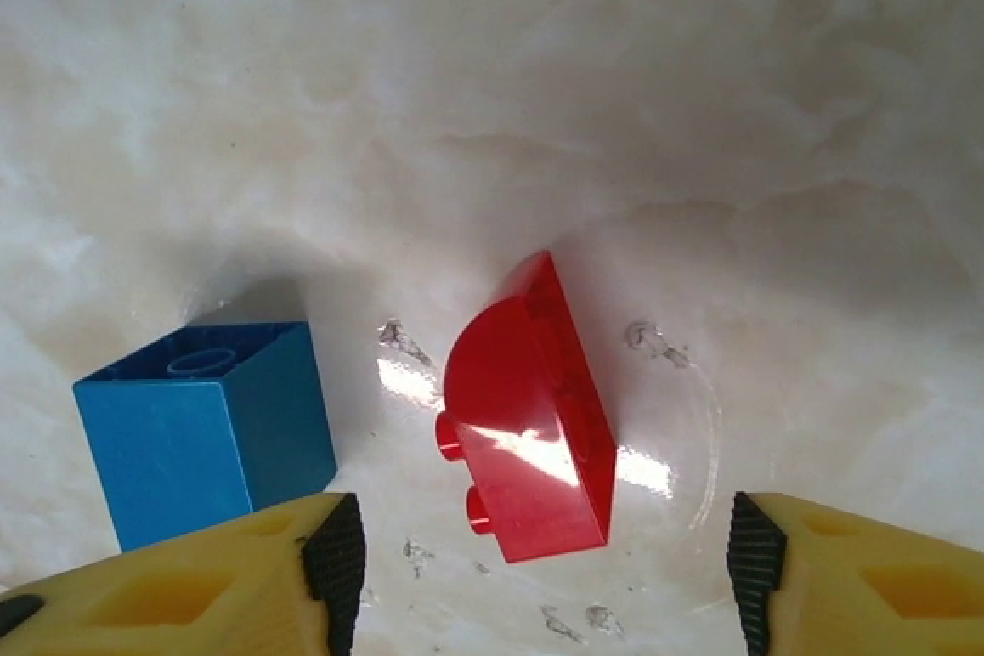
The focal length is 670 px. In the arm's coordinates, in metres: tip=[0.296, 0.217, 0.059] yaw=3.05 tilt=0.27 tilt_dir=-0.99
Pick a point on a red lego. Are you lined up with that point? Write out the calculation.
Red lego: pixel (529, 410)
Going straight down, the gripper lands at: (566, 461)
Gap right in the image ≈ -0.006 m
Gap up in the image ≈ 0.009 m
Image right, in the arm's axes = (cos(yaw), sin(yaw)) = (cos(3.05), sin(3.05)) = (-0.996, 0.091)
Image up, in the arm's axes = (-sin(yaw), cos(yaw)) = (-0.091, -0.996)
Move = gap right * image right + gap up * image up = -0.006 * (-0.996, 0.091) + 0.009 * (-0.091, -0.996) = (0.005, -0.010) m
Goal = tip + move = (0.296, 0.217) + (0.005, -0.010) = (0.301, 0.207) m
Length of the move = sqrt(0.005^2 + (-0.010)^2) = 0.011 m
Lined up (within 0.02 m)? 0.011 < 0.02, so yes
